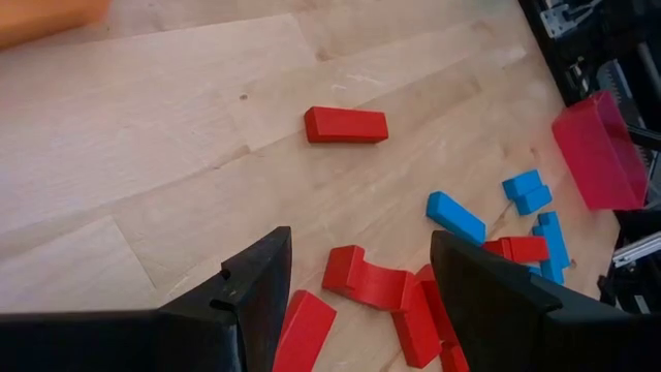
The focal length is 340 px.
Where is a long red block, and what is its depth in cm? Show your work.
Pixel: (377, 285)
Edge pixels: (327, 261), (410, 295)
Span in the image = √((410 - 327)² + (295 - 261)²) = 90 px
True span ≈ 6.7 cm
Depth = focal length · true span / span in the image = 340 · 6.7 / 90 = 25.3 cm
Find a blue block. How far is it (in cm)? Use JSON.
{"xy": [446, 211], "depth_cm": 32.3}
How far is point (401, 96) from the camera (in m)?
0.346
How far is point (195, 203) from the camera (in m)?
0.206
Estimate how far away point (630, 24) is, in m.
0.533
